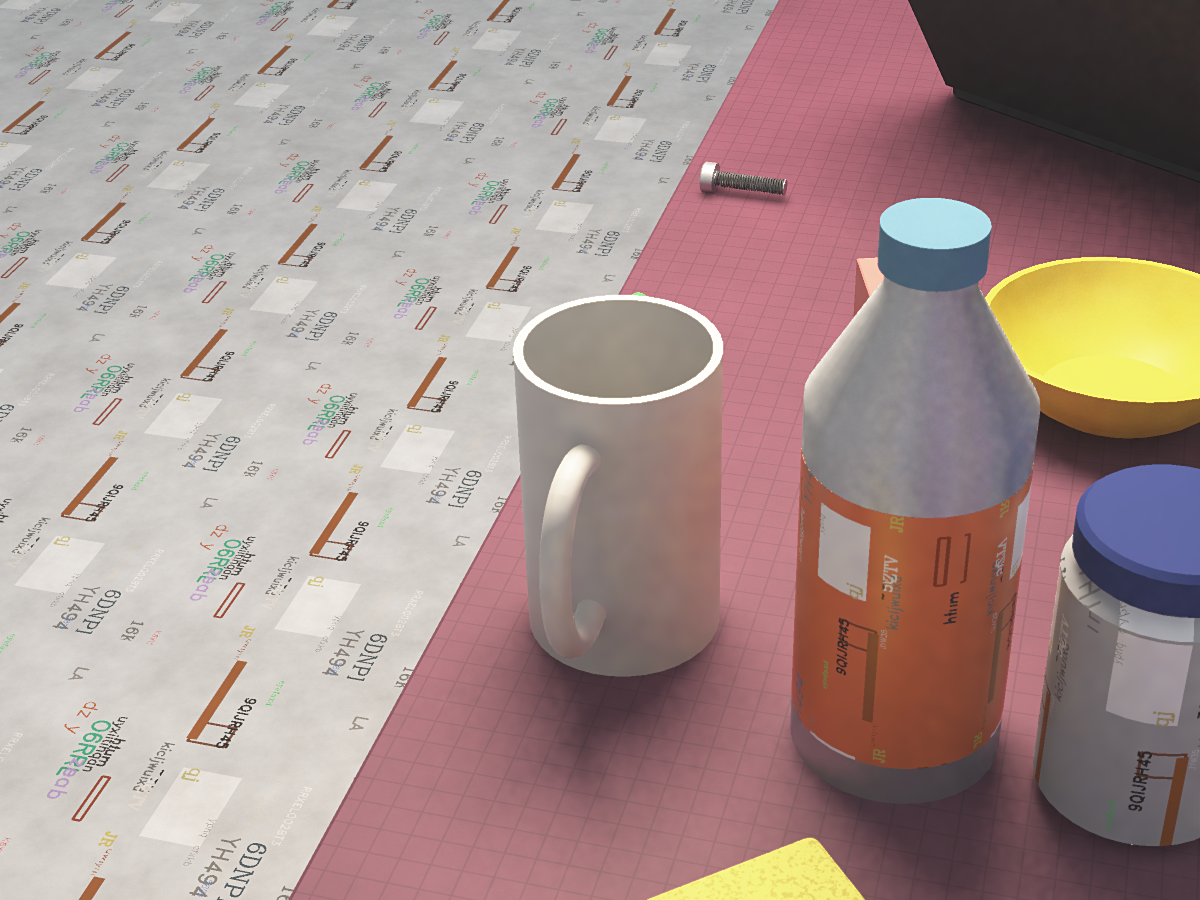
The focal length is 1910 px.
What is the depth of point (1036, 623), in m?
0.666
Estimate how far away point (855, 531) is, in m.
0.544
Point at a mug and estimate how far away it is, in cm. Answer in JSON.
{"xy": [621, 481], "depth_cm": 60.3}
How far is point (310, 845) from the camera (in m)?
1.516
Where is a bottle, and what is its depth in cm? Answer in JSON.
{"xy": [912, 521], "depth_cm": 53.4}
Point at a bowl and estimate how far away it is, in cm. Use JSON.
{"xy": [1107, 342], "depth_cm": 80.5}
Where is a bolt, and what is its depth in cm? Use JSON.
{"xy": [737, 181], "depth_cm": 93.7}
